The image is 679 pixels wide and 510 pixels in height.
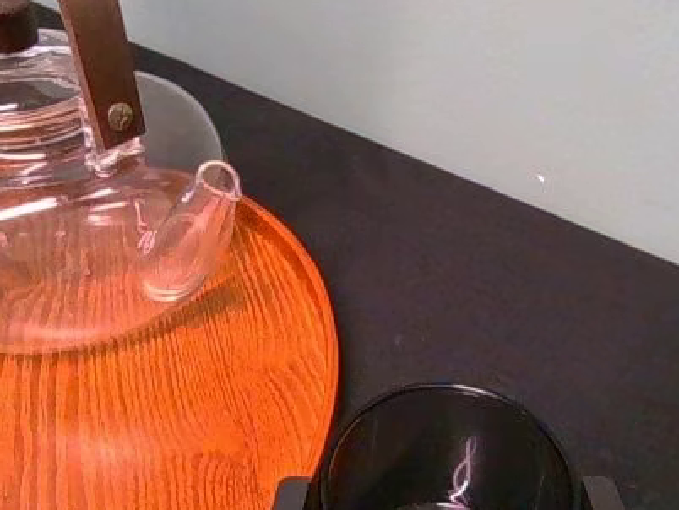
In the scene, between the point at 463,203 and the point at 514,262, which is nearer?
the point at 514,262

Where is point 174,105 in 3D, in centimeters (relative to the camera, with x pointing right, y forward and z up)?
(-6.9, 29.9, 6.4)

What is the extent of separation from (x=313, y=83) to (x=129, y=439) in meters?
0.294

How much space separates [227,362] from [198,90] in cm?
30.0

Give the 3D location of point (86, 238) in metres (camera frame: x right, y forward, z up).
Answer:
(-0.091, 0.255, 0.005)

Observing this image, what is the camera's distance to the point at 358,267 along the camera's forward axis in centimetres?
33.2

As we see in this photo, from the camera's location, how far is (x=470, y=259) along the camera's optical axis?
33.5 cm

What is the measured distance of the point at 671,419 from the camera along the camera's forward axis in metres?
0.245

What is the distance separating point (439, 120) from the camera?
40.5 centimetres

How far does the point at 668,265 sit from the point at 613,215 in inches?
1.61

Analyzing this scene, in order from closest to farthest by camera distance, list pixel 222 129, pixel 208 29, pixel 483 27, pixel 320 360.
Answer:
pixel 320 360, pixel 483 27, pixel 222 129, pixel 208 29

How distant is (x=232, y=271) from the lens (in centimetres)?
32.5

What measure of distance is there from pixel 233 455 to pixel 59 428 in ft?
0.219

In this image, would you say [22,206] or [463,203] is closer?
[22,206]

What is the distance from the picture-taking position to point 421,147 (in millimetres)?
424

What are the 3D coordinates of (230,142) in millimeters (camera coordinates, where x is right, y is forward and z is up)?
(-69, 447, 72)

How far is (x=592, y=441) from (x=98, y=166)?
20.8 cm

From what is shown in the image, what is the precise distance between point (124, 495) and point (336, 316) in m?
0.116

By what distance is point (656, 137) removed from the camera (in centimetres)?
31.3

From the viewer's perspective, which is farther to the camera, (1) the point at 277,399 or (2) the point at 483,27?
(2) the point at 483,27

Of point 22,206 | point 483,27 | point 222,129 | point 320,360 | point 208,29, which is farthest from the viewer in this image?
point 208,29

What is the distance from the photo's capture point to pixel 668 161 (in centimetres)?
31.3

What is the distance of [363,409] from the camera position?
182 mm
